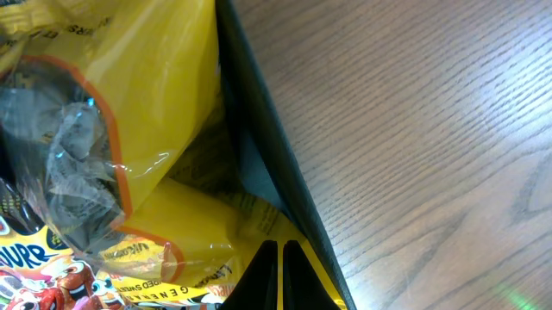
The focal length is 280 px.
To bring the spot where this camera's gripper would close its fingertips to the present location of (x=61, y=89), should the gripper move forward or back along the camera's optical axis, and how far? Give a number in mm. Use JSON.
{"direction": "back", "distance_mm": 18}

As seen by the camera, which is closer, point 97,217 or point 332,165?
point 97,217

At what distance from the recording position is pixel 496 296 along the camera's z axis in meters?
0.227

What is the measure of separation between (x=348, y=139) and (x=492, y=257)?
16.3 cm

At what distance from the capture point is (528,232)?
217 mm

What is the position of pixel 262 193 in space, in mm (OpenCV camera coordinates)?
(-8, 20, 148)

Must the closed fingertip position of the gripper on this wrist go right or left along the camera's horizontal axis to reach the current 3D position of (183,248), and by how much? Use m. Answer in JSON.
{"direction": "left", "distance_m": 0.032}

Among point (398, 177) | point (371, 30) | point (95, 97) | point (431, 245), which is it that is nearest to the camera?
point (95, 97)

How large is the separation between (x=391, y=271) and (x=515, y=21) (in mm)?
175

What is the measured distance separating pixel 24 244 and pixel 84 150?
0.049 m

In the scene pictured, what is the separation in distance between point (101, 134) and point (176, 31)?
1.48 inches

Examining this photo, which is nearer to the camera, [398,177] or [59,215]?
[59,215]

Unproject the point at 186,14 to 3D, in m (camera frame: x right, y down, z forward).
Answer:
(-0.028, -0.043, 0.085)

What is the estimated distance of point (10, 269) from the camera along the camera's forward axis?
0.342 feet

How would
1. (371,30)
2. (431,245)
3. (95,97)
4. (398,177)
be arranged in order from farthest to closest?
(431,245) > (398,177) > (371,30) > (95,97)

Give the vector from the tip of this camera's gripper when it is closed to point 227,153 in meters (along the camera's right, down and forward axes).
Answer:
(-0.025, -0.035, 0.047)

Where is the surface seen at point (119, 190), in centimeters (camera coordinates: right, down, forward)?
(-4.8, 1.1, 8.4)

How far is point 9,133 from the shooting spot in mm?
81

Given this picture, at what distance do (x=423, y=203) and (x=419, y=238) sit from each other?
0.084 feet

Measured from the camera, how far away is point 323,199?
0.537 ft

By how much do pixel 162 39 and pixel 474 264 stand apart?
9.98 inches

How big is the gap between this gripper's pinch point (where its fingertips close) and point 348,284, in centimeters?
11.4

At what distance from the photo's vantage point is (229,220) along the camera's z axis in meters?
0.109

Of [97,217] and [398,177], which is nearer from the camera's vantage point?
[97,217]

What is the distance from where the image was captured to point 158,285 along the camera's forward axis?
10.3 cm

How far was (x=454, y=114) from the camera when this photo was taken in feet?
0.564

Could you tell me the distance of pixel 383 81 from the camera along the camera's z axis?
0.508ft
